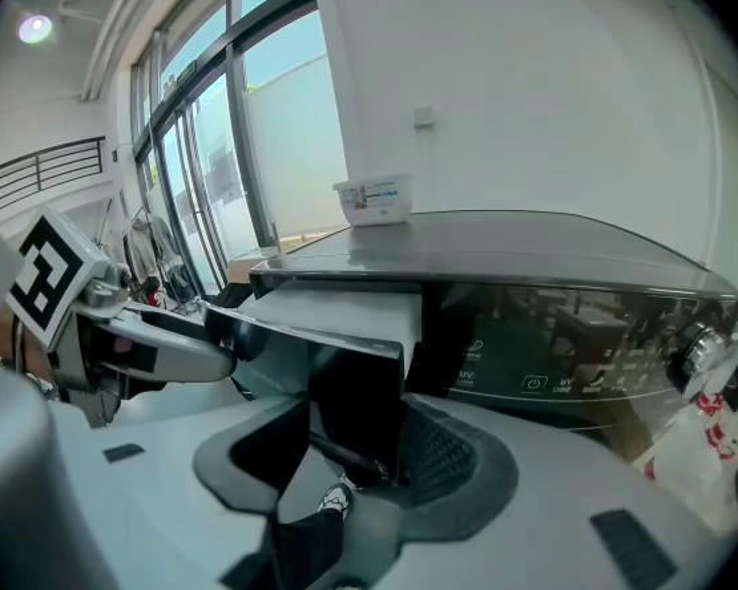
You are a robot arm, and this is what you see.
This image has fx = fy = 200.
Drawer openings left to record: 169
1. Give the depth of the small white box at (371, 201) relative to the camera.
The camera is 0.365 m from the small white box at (371, 201).
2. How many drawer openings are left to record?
169 drawer openings
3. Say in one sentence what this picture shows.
A gripper is held up to a pulled-out drawer at the front of a dark household appliance in a bright room.
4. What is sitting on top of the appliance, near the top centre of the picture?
A clear plastic tub with a label
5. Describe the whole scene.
The view is through a wide-angle camera with pale gripper jaws in the foreground, facing an appliance with a glossy dark control panel and an open drawer. Behind it are a white wall and tall framed windows, with clothes hanging in the background. A black-and-white square marker is on the left, and a person's shoe can be seen below.
